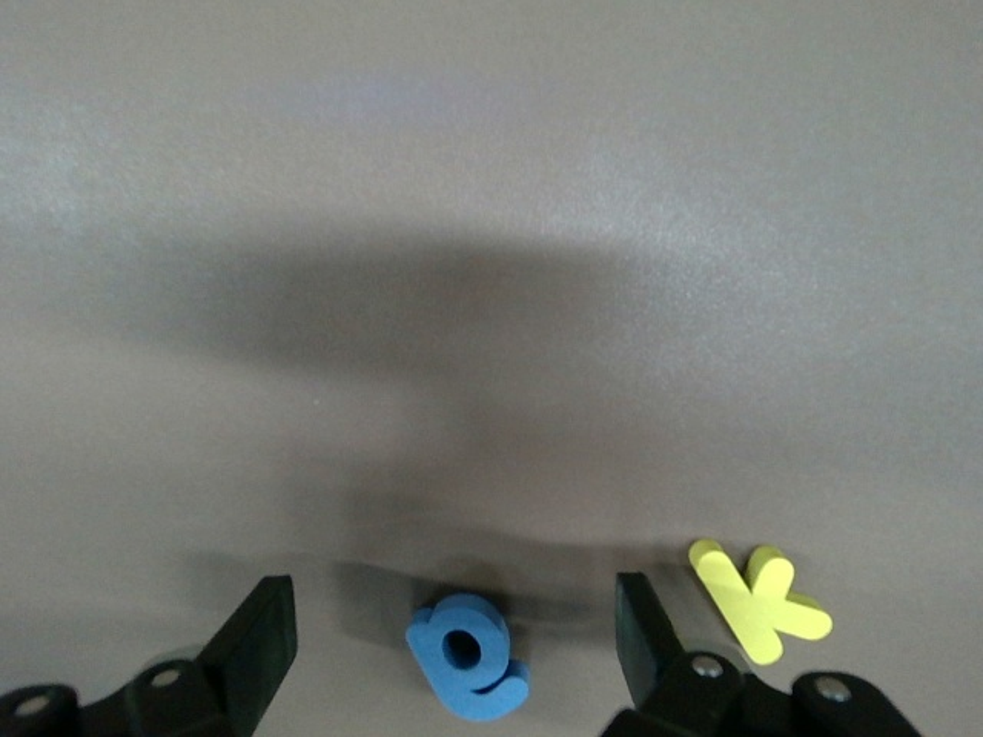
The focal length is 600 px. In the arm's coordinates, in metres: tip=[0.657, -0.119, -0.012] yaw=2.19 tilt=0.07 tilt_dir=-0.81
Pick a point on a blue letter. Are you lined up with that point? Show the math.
Blue letter: pixel (469, 656)
Going straight down, the gripper lands at: (455, 587)
Gap right in the image ≈ 0.005 m
Gap up in the image ≈ -0.014 m
Image right, in the arm's axes = (cos(yaw), sin(yaw)) = (cos(2.19), sin(2.19)) = (-0.580, 0.814)
Image up, in the arm's axes = (-sin(yaw), cos(yaw)) = (-0.814, -0.580)
Move = gap right × image right + gap up × image up = 0.005 × (-0.580, 0.814) + (-0.014) × (-0.814, -0.580) = (0.008, 0.012) m
New position = tip + move = (0.657, -0.119) + (0.008, 0.012) = (0.665, -0.107) m
Distance to move = √(0.008² + 0.012²) = 0.014 m
Lined up (within 0.02 m)? 0.014 < 0.02, so yes
